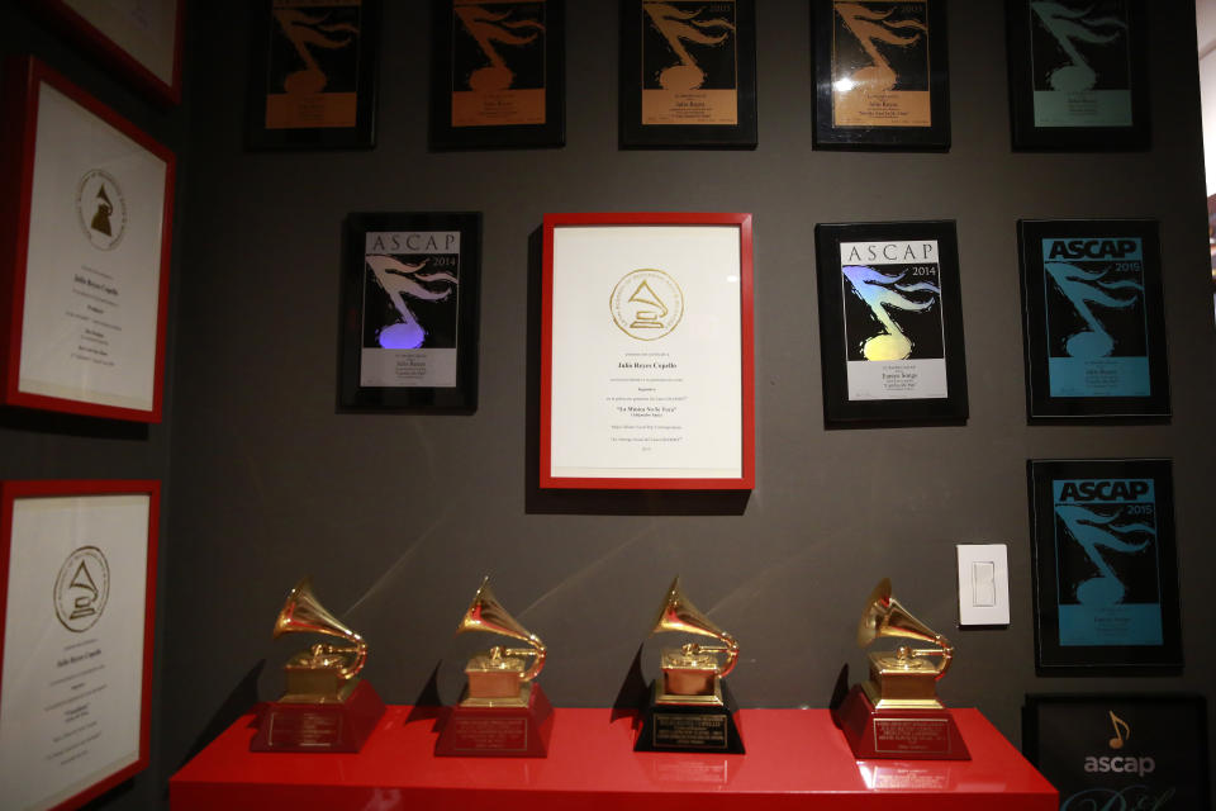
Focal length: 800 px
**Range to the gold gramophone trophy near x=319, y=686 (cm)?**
111.9 cm

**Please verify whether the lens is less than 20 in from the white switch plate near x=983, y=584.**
Nope

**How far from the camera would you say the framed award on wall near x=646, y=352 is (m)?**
1.250 m

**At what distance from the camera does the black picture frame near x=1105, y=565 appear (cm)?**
121.6 cm

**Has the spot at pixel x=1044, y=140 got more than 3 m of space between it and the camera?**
Nope

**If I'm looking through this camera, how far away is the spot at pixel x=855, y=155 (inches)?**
50.5 in

